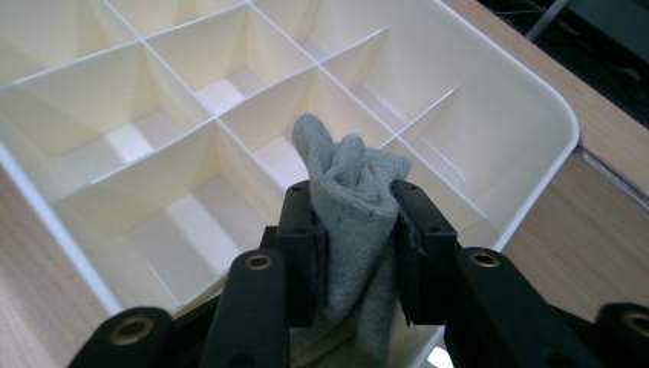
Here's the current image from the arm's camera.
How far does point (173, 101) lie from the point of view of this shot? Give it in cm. About 17.5 centimetres.
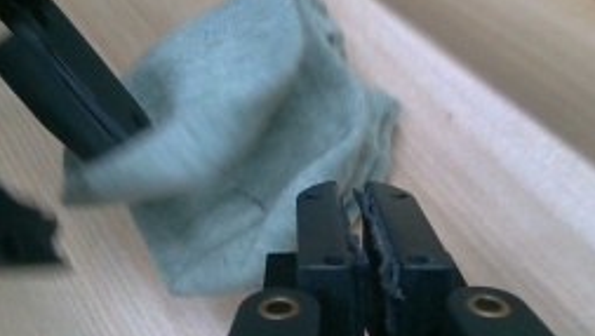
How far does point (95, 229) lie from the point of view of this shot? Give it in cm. About 17.3 centimetres.
